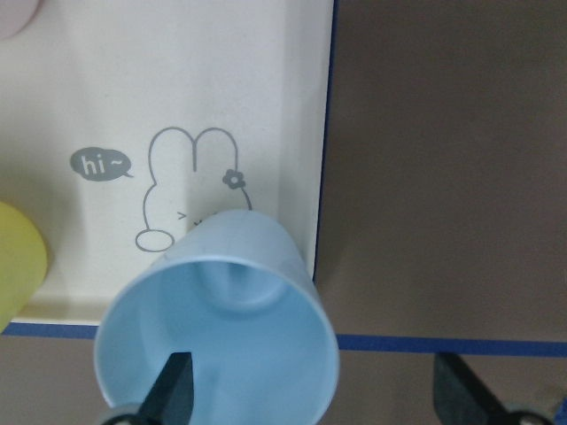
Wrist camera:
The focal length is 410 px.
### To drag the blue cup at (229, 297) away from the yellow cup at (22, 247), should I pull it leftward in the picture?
no

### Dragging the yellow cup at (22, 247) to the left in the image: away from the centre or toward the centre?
away from the centre

